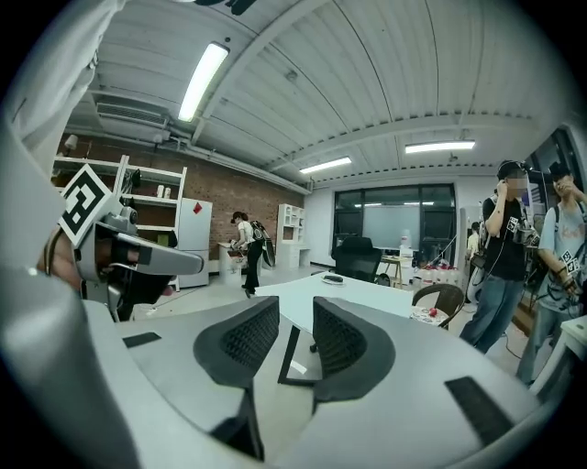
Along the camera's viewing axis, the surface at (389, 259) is 228 centimeters out.
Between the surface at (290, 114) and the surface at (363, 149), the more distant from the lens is the surface at (363, 149).
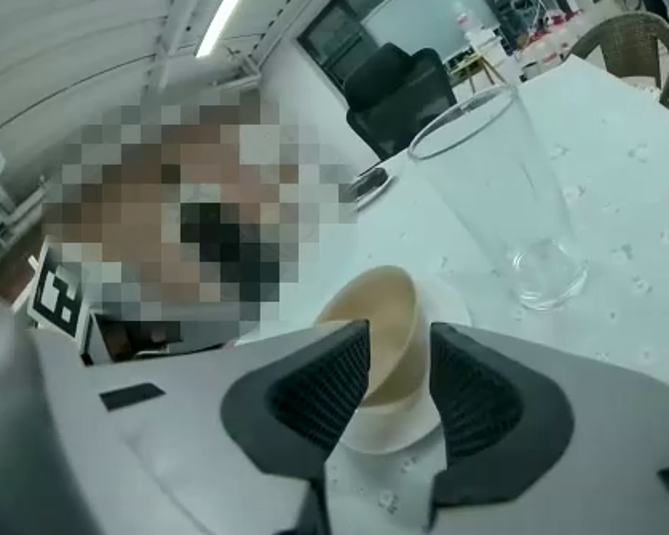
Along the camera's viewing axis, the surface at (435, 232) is 27 centimeters out.
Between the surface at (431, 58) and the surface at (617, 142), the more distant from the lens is the surface at (431, 58).
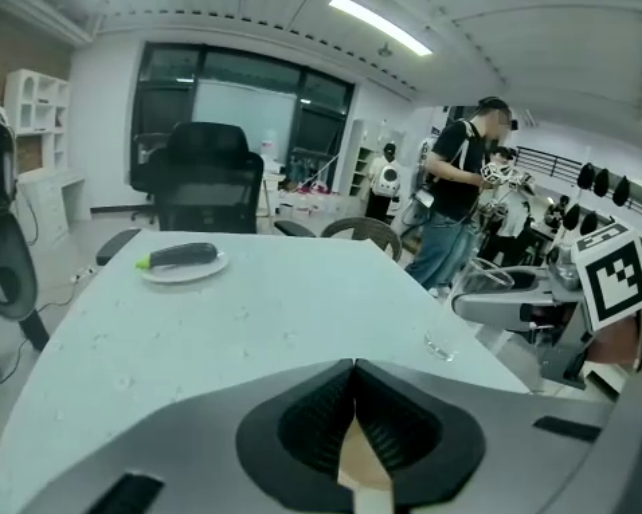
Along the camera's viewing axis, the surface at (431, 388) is 7 centimeters out.
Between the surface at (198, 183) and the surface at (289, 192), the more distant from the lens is the surface at (289, 192).
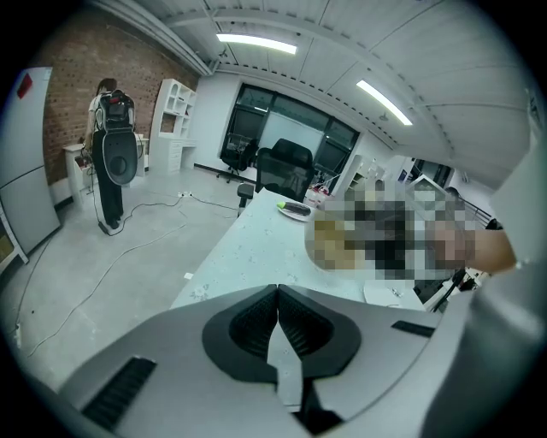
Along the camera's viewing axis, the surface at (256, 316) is 7 centimeters out.
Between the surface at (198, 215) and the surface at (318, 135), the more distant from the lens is the surface at (318, 135).
